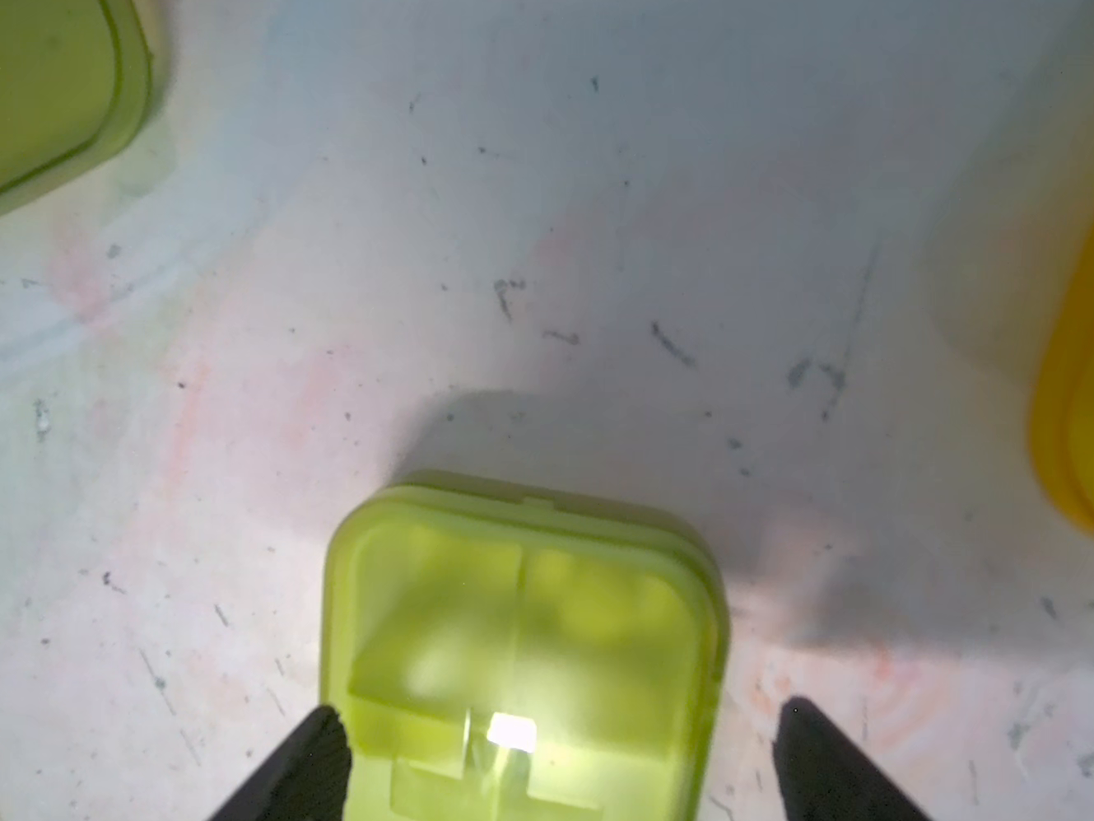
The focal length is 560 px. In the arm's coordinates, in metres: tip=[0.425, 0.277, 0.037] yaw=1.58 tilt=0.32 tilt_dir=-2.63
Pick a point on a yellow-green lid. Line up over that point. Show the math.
Yellow-green lid: at (526, 640)
Going straight down, the gripper lands at: (551, 714)
Error right in the image ≈ -0.004 m
Error up in the image ≈ 0.012 m
Image right, in the arm's axes = (cos(yaw), sin(yaw)) = (cos(1.58), sin(1.58)) = (-0.009, 1.000)
Image up, in the arm's axes = (-sin(yaw), cos(yaw)) = (-1.000, -0.009)
Move = error right × image right + error up × image up = -0.004 × (-0.009, 1.000) + 0.012 × (-1.000, -0.009) = (-0.012, -0.004) m
New position = tip + move = (0.425, 0.277) + (-0.012, -0.004) = (0.413, 0.273) m
Length of the move = √((-0.012)² + (-0.004)²) = 0.013 m
Lined up before moving (within 0.02 m)? 0.013 < 0.02, so yes
